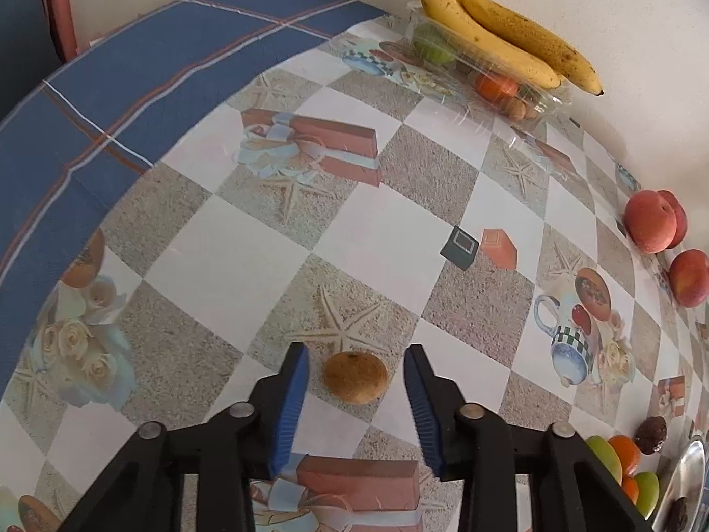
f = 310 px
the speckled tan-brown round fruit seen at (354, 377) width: 0.027 meters
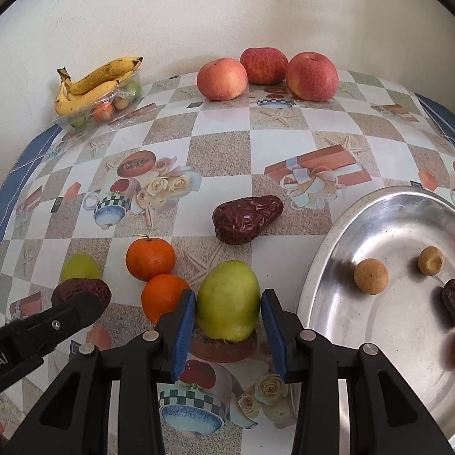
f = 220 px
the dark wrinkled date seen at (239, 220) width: 0.030 meters
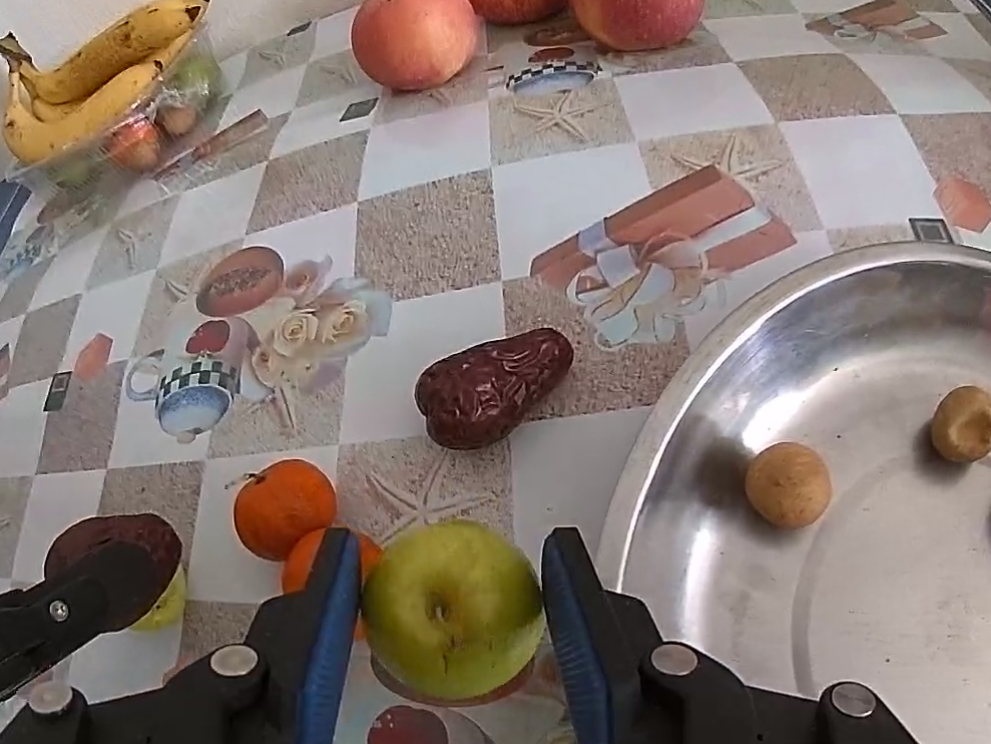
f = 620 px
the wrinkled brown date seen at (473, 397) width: 0.029 meters
